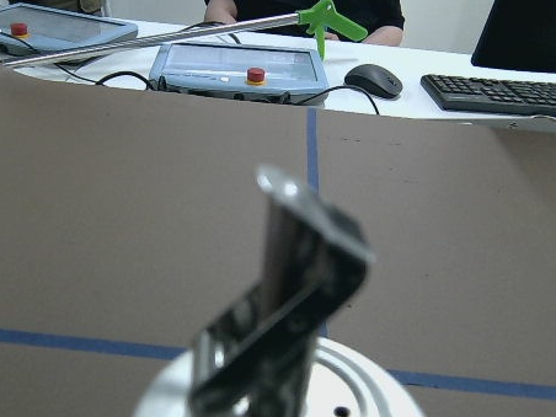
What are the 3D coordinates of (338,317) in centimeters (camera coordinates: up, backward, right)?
(-7.0, -36.6, 3.9)

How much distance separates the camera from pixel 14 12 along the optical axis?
1123 mm

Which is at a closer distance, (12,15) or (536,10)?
(536,10)

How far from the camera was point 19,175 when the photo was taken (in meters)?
0.469

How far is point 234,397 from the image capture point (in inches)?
3.45

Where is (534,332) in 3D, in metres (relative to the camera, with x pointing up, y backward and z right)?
(-0.081, -0.375, 0.166)

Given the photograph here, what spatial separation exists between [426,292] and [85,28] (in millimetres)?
920

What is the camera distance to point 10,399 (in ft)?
0.927

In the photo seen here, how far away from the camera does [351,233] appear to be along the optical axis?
0.073 metres

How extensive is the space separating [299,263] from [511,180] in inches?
21.14

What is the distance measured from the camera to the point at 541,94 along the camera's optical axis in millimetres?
1058

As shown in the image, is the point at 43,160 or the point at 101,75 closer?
the point at 43,160

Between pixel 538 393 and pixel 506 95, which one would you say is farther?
pixel 506 95

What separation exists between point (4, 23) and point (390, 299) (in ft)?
3.193

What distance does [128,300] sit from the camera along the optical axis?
14.01 inches

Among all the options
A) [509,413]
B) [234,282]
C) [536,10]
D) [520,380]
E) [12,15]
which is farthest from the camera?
[12,15]

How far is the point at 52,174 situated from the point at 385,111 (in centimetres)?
62.7

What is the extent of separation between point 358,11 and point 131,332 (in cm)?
146.5

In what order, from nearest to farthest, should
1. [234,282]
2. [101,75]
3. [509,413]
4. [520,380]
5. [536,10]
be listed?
1. [509,413]
2. [520,380]
3. [234,282]
4. [536,10]
5. [101,75]

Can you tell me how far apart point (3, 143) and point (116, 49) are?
0.509 meters

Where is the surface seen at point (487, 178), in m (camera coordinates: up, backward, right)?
(0.028, -0.559, 0.202)

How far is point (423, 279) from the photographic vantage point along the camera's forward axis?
0.411 metres

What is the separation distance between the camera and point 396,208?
0.492 m
